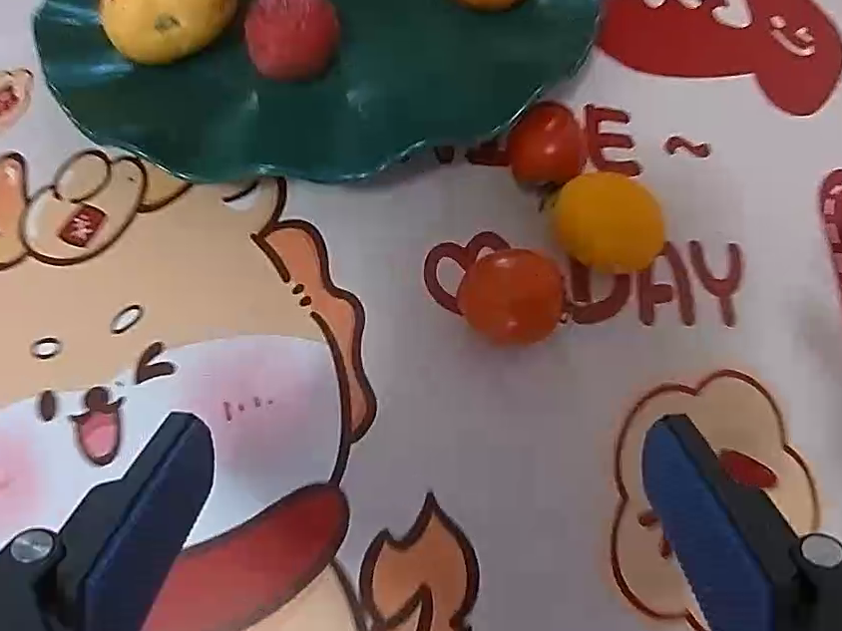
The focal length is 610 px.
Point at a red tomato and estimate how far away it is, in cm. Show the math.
Position in the image: (510, 296)
Endpoints: (457, 297), (564, 297)
Apparent size = 564 - 457 = 107 px
Real size ~ 3.1 cm
Depth = focal length * real size / apparent size = 610 * 3.1 / 107 = 17.7 cm
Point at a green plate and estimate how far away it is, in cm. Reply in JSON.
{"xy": [426, 71], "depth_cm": 22.0}
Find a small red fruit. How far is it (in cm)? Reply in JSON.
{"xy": [293, 26], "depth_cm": 19.5}
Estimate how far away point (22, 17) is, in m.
0.240
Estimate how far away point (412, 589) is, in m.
0.156
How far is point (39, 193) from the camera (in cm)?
20.0
